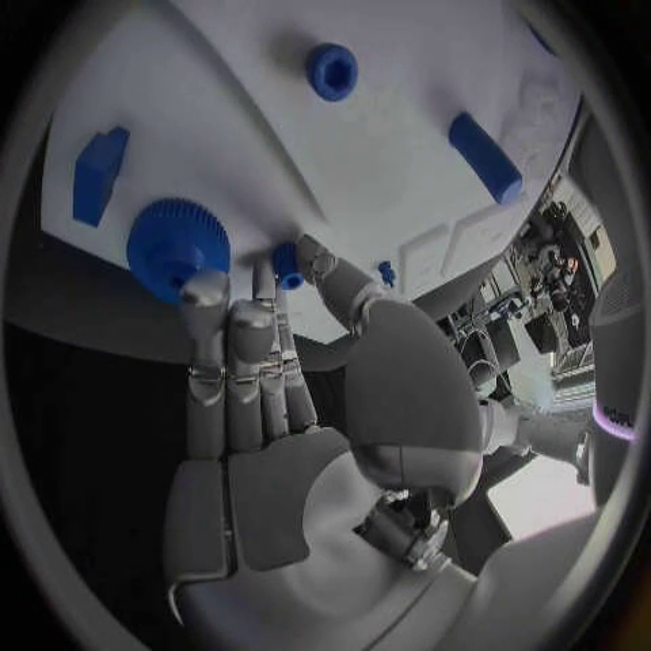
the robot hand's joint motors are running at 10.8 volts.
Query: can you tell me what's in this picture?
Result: a grey robot hand is reaching over a white surface with several blue parts on it, including a gear, with a cluttered room in the background.
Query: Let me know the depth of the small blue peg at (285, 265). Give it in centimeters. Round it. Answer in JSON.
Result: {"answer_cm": 11}
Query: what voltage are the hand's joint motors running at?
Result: 10.8 volts
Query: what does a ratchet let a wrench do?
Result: turn a fastener one way without being lifted off and reset
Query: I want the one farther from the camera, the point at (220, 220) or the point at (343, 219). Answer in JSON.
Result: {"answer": "point at (343, 219)"}
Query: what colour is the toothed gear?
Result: the gear is blue.
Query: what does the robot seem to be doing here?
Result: it looks like the robot hand is reaching for one of the small parts on the table.
